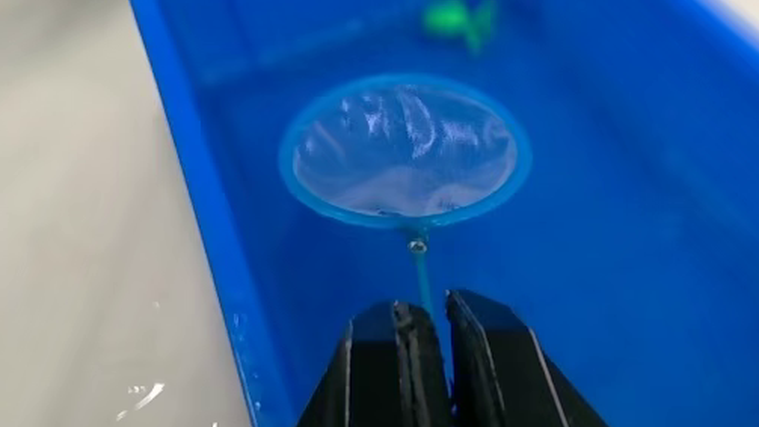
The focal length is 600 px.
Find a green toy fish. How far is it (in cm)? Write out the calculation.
Position in the image: (448, 20)
Opposite edges: (424, 27), (494, 27)
Apparent size = 494 - 424 = 70 px
Real size ≈ 3.6 cm
Distance from the camera = focal length * real size / apparent size = 600 * 3.6 / 70 = 30.9 cm
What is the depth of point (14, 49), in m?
0.389
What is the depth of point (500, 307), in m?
0.082
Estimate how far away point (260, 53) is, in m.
0.287
